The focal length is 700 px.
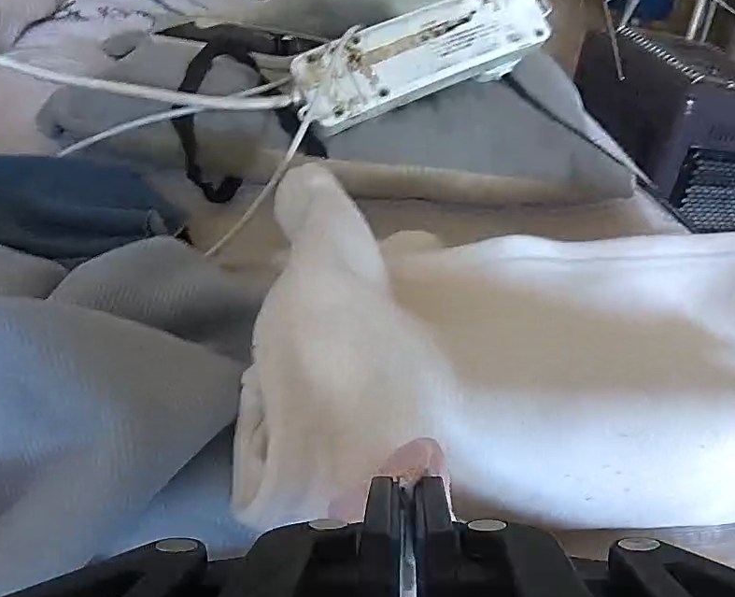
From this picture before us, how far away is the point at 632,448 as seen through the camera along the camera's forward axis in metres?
0.229

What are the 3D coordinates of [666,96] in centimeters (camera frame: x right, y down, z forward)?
(34.6, -24.0, 74.3)

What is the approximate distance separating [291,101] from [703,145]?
562 millimetres

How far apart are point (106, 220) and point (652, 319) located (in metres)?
0.300

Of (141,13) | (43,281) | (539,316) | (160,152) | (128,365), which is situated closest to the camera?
(128,365)

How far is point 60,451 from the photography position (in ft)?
0.614

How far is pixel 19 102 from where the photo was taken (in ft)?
1.599

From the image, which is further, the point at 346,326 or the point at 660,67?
the point at 660,67

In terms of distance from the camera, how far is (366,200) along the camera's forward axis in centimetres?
44.3

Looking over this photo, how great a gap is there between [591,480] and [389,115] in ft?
0.937

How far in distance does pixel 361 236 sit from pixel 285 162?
0.144 metres

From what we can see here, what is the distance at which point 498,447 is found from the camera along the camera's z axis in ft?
0.709

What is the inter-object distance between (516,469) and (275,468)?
78 millimetres

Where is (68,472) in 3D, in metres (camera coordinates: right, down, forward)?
(-0.086, 0.049, 0.183)

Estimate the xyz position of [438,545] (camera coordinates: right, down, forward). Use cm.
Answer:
(1.1, 3.8, 10.2)

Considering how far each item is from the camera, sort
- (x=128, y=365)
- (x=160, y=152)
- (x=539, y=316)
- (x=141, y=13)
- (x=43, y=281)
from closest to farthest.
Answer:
(x=128, y=365) < (x=43, y=281) < (x=539, y=316) < (x=160, y=152) < (x=141, y=13)

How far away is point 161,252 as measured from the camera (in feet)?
0.921

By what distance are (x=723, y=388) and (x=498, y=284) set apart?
0.118m

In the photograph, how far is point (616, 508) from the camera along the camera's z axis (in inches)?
9.35

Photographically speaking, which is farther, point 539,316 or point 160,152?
point 160,152

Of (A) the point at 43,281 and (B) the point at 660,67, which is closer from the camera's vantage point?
(A) the point at 43,281

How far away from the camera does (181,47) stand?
0.463 m

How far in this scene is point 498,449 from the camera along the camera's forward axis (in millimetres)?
216
